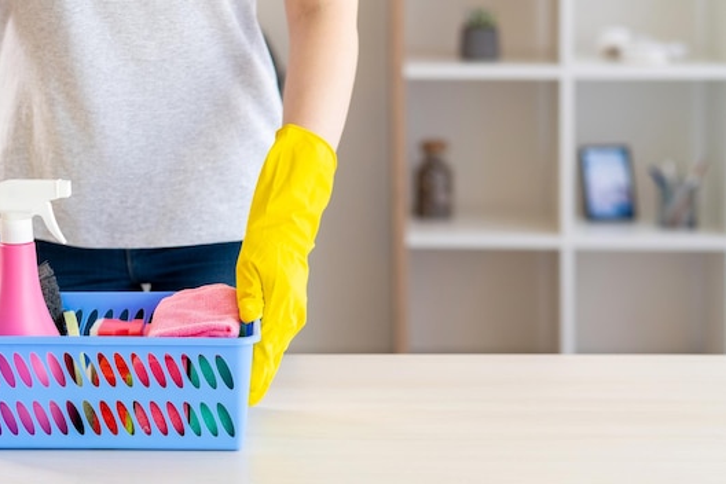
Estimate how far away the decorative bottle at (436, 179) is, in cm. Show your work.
Opposite edges: (435, 138), (433, 219)
Physical span ≈ 18.5 cm
Apparent span = √((435 − 433)² + (219 − 138)²) = 81 px
Focal length ≈ 1800 px
Depth = focal length × physical span ÷ apparent span = 1800 × 18.5 ÷ 81 = 411.1 cm
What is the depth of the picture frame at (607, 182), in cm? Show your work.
Opposite edges: (608, 144), (608, 221)
Physical span ≈ 17.8 cm
Apparent span = 221 − 144 = 77 px
Depth = focal length × physical span ÷ apparent span = 1800 × 17.8 ÷ 77 = 416.1 cm
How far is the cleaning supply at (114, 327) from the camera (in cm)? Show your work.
Opposite edges: (91, 327), (145, 327)
Physical span ≈ 5.0 cm
Apparent span = 145 − 91 = 54 px
Depth = focal length × physical span ÷ apparent span = 1800 × 5.0 ÷ 54 = 166.7 cm
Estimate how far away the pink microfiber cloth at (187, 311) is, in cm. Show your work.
Opposite edges: (147, 326), (240, 326)
Physical span ≈ 8.6 cm
Apparent span = 240 − 147 = 93 px
Depth = focal length × physical span ÷ apparent span = 1800 × 8.6 ÷ 93 = 166.5 cm
